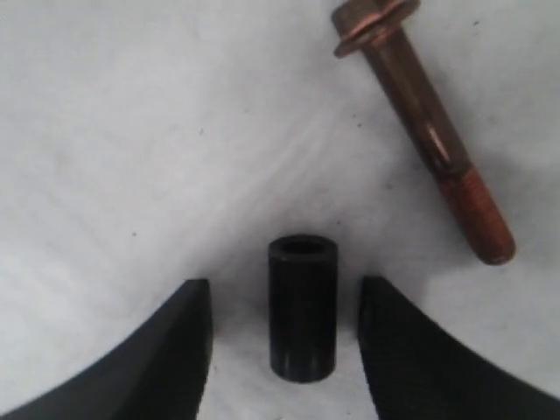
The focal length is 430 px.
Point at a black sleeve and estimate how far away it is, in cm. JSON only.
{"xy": [301, 320], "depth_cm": 10.6}
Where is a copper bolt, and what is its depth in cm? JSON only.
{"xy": [419, 131], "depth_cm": 10.5}
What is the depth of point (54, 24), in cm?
10.8
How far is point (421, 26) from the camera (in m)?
0.105
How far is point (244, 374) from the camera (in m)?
0.135
